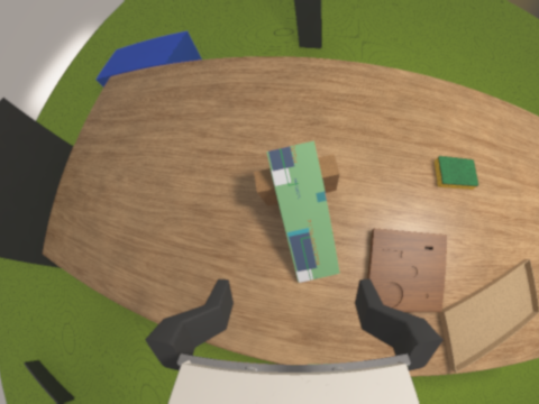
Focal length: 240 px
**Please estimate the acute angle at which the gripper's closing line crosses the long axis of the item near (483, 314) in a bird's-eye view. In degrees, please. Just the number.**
16

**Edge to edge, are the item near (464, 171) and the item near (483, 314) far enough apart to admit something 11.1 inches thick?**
Nope.

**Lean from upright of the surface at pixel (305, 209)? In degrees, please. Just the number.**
61

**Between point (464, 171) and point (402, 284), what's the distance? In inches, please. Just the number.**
10.5

